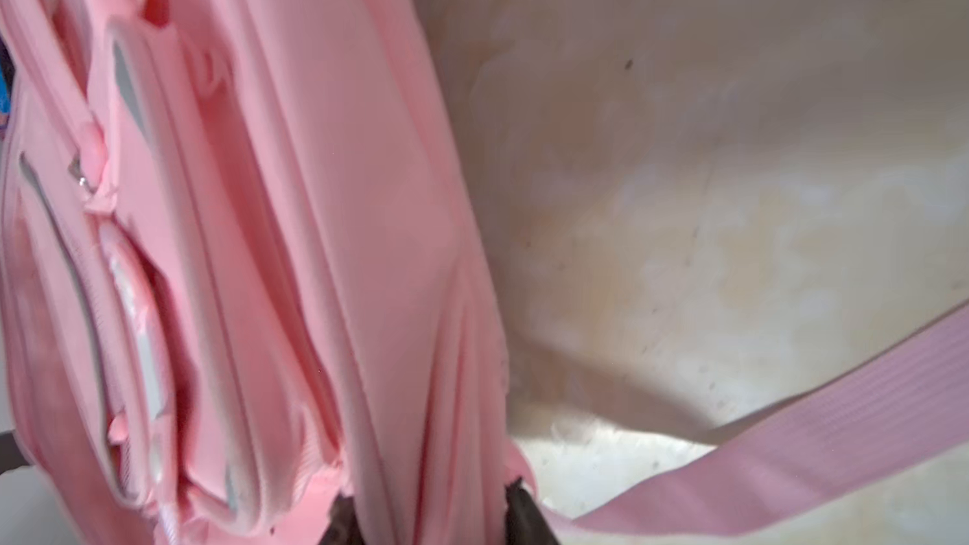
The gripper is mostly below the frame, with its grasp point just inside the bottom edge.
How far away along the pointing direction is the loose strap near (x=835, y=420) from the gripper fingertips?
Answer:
about 0.042 meters
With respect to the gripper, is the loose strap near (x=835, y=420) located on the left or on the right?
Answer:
right
